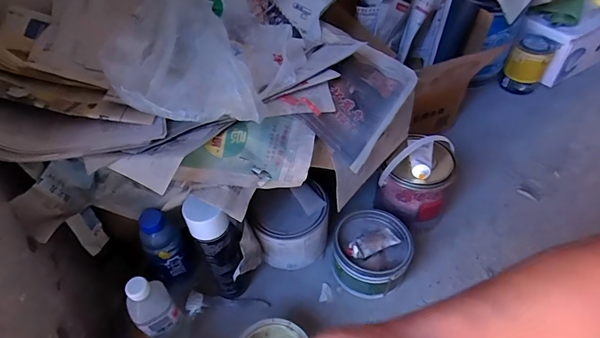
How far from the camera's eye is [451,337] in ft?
1.031

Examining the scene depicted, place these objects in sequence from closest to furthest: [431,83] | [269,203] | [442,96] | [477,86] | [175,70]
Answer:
[175,70] → [269,203] → [431,83] → [442,96] → [477,86]

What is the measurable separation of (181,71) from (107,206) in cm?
30.0

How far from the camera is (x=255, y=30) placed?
0.723 meters

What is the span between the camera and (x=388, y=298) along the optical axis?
761 mm

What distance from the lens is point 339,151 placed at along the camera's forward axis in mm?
570

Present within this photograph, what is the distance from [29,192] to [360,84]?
1.770 ft

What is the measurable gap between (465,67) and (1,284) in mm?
906

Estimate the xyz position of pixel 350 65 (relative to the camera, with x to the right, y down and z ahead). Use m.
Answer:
(0.088, -0.181, 0.666)

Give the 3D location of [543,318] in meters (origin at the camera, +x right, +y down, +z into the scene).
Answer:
(0.202, 0.124, 0.314)

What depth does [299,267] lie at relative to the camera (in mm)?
791

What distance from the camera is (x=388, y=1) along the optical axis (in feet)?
3.046

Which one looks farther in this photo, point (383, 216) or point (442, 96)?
point (442, 96)

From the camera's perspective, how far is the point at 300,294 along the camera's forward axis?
2.564ft

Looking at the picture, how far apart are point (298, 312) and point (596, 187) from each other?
0.784m

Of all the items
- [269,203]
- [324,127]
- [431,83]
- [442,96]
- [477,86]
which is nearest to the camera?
[324,127]

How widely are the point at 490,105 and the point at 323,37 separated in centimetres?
65.2

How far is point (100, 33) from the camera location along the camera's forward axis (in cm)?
69.6

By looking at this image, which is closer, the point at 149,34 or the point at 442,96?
the point at 149,34

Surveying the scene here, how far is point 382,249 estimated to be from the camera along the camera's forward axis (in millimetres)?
737

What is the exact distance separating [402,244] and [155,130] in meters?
0.501

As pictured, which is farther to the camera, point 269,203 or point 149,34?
point 269,203

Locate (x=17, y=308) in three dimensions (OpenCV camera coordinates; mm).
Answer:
(-371, 183, 497)
